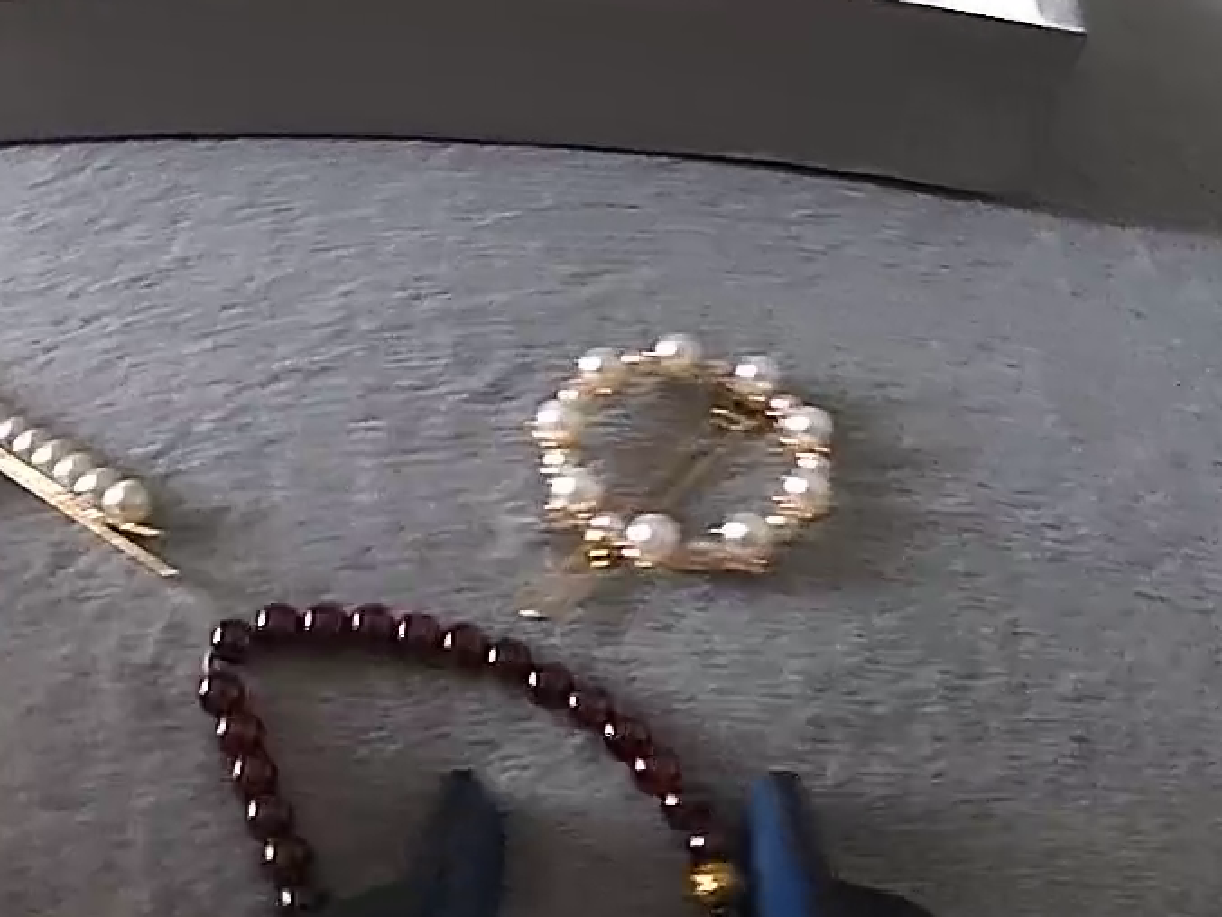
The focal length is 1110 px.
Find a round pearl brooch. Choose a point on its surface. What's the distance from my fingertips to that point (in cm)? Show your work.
Where the fingertips would meet: pixel (619, 853), depth ≈ 12.9 cm
Round pearl brooch: pixel (749, 399), depth ≈ 15.5 cm
Ahead = object depth - fingertip depth = 15.5 - 12.9 = 2.6 cm
Right of the fingertips ≈ 1.9 cm
Down from the fingertips ≈ -5.7 cm
Total distance = √(ahead² + right² + down²) = √(2.6² + 1.9² + (-5.7)²) = 6.5 cm
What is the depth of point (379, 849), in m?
0.115
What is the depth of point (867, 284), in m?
0.176
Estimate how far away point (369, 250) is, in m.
0.177
